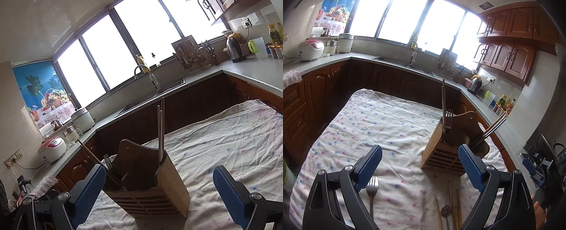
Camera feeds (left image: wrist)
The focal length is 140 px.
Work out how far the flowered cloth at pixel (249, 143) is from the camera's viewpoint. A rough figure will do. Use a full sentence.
The flowered cloth at pixel (249, 143) sits 12 inches from the camera.

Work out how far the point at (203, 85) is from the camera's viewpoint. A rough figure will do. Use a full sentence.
The point at (203, 85) sits 44 inches from the camera.

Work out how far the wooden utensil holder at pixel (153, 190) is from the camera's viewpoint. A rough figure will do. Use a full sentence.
The wooden utensil holder at pixel (153, 190) sits 8 inches from the camera.

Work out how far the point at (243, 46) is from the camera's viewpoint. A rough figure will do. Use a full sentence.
The point at (243, 46) sits 41 inches from the camera.

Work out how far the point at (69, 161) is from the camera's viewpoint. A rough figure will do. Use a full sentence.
The point at (69, 161) sits 44 inches from the camera.

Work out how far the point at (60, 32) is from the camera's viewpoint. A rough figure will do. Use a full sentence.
The point at (60, 32) sits 66 inches from the camera.

